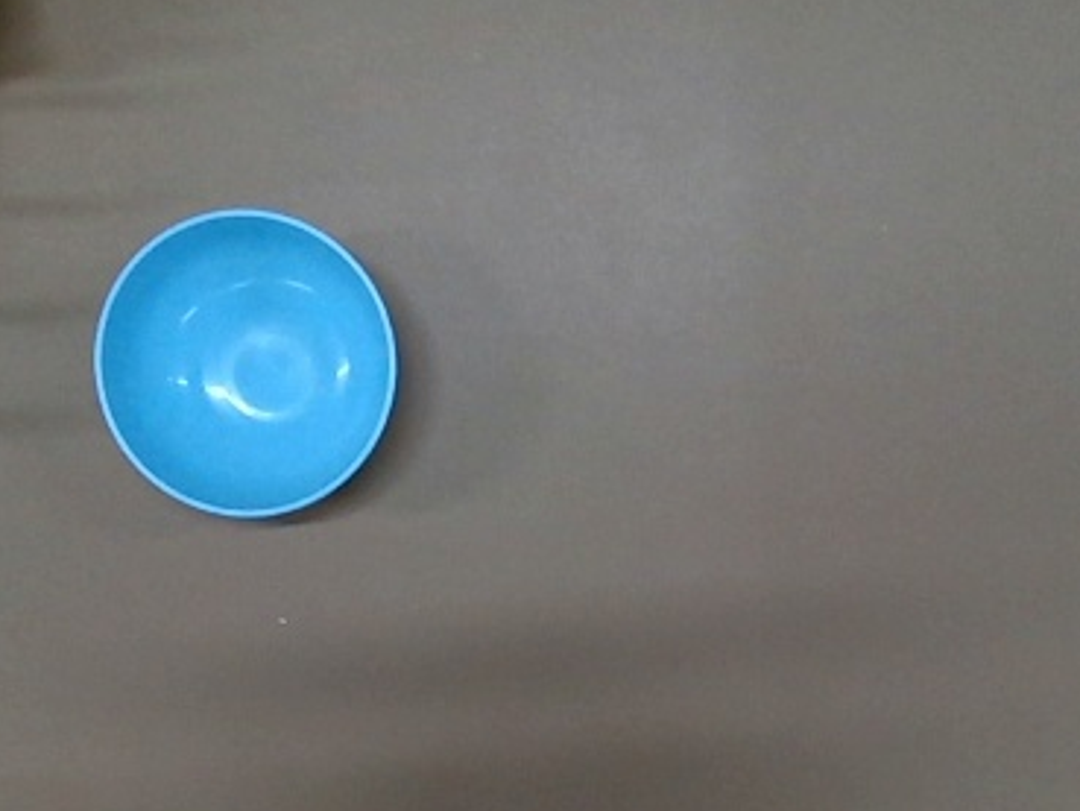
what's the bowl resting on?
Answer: The bowl is on a plain, flat surface that looks like cloth.
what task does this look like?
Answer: Possibly picking up a bowl
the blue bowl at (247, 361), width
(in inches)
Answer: About 5.3 inches.
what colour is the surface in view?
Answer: The surface is a dull grey-brown.
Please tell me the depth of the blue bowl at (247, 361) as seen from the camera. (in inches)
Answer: 21.4 inches from the camera.
